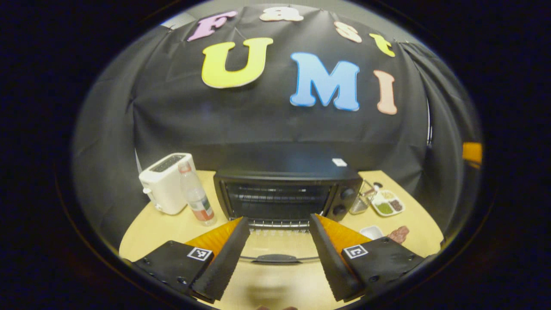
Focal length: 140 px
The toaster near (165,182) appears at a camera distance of 31.9 centimeters.
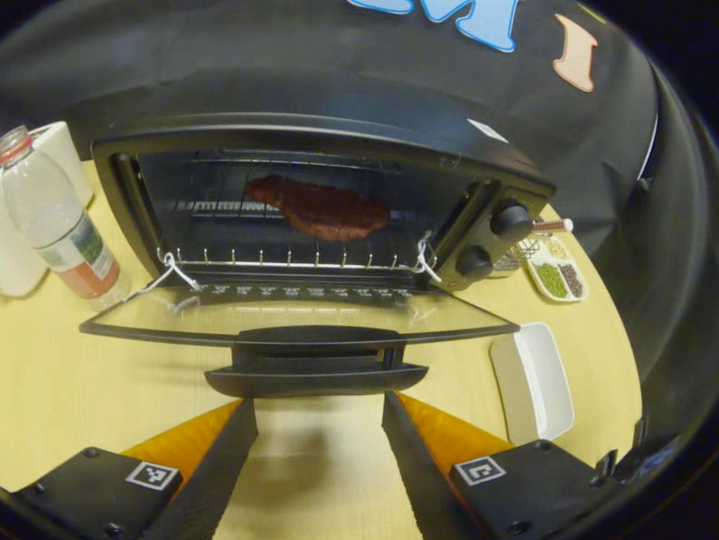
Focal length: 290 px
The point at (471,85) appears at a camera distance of 44.6 centimeters.
